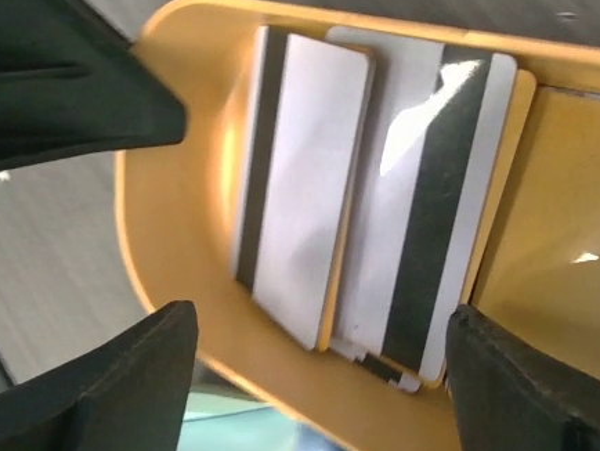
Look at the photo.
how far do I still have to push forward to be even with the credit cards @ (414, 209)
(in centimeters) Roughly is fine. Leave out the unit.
2
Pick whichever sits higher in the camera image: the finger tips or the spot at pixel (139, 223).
the spot at pixel (139, 223)
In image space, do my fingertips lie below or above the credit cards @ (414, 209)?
below
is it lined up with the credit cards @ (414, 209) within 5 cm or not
yes
